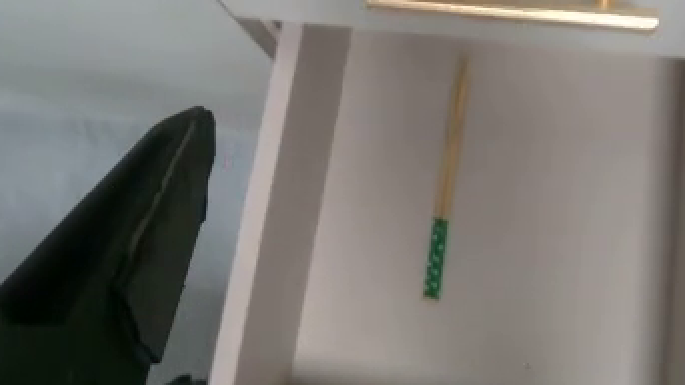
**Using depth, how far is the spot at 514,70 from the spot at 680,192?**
18.6cm

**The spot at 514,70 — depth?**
60.4cm

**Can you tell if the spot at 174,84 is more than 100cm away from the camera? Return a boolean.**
false

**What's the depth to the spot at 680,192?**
54.5cm

